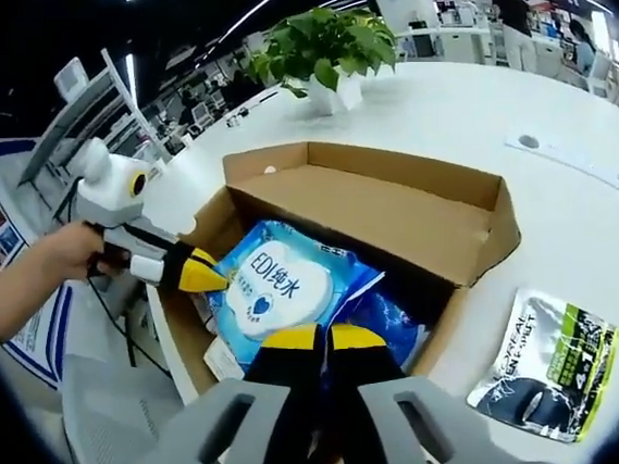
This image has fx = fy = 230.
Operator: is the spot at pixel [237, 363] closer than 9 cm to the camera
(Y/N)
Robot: N
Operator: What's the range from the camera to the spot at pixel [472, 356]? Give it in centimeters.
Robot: Estimated at 12.9 cm.
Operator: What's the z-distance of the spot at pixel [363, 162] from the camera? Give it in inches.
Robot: The camera is 11.5 in from the spot at pixel [363, 162].
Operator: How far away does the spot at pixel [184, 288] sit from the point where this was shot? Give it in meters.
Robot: It's about 0.189 m away.
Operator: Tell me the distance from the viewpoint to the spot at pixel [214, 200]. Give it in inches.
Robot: That's 11.2 in.
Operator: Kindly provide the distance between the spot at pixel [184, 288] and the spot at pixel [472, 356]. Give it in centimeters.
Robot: Roughly 25.9 cm in a straight line.
